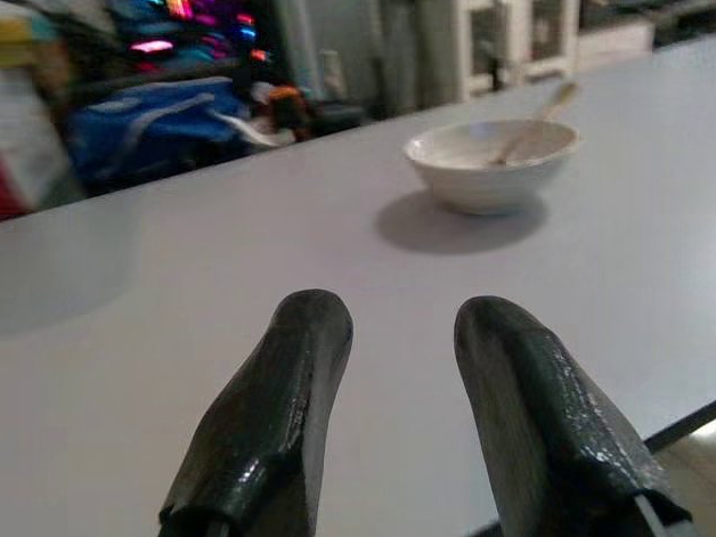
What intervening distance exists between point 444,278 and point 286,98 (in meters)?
0.625

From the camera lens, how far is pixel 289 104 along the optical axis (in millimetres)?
862

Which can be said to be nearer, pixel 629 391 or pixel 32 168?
pixel 629 391

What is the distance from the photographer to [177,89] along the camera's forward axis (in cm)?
81.1

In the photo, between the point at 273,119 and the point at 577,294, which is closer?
the point at 577,294

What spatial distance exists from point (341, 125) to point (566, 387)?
33.32 inches

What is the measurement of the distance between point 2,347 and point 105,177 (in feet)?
1.659

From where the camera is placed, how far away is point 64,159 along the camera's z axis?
3.054 feet

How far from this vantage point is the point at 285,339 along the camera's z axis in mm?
75

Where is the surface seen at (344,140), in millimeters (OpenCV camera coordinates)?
(-22, -215, 782)

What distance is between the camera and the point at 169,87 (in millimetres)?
821

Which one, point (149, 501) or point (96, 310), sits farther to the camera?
point (96, 310)

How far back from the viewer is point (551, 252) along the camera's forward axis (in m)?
0.371

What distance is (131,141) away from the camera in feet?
2.528

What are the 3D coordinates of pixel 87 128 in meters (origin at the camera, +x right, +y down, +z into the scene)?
(-0.452, -0.235, 0.776)

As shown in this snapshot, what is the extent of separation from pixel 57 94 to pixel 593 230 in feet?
3.526

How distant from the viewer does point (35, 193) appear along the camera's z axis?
769 mm

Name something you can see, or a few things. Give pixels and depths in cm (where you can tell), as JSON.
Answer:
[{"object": "pale spoon", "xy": [542, 114]}, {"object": "blurred blue bag", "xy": [155, 115], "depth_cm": 76.1}]
